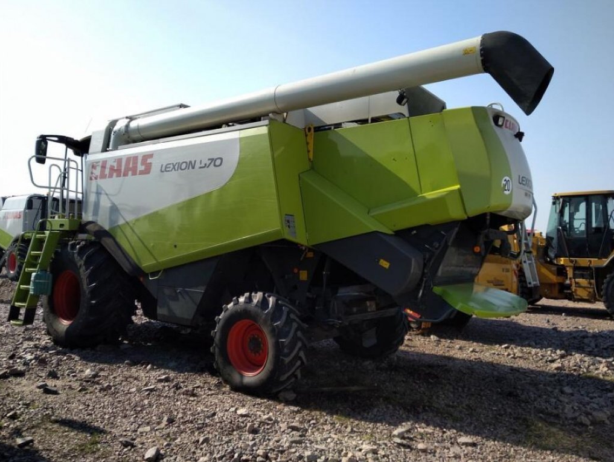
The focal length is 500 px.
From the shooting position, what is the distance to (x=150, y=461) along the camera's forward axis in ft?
10.5

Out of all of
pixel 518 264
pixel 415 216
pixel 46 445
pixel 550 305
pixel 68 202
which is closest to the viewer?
pixel 46 445

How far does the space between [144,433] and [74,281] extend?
141 inches

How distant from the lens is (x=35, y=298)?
21.2 feet

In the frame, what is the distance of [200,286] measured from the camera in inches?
212

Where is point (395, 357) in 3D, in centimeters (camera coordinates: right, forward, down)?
(111, 627, 158)

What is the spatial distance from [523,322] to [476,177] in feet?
22.7

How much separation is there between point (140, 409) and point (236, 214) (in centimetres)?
195

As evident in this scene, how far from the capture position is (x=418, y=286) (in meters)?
4.62

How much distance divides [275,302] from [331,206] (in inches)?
41.2

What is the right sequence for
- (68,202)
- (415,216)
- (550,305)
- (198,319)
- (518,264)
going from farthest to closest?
(550,305)
(518,264)
(68,202)
(198,319)
(415,216)

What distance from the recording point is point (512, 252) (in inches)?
213

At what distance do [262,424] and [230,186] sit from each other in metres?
2.31

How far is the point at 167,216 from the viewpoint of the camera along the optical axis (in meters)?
5.58

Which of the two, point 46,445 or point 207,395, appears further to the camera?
point 207,395

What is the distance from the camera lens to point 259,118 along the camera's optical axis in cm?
539

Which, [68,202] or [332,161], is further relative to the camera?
[68,202]

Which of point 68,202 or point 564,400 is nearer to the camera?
point 564,400

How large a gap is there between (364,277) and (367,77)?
5.93 ft

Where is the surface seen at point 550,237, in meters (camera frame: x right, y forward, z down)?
(6.02, 12.43, 0.16)

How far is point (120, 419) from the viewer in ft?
12.8

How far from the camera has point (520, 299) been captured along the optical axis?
535cm

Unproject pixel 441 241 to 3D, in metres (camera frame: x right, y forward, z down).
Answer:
(1.19, 4.46, 0.09)
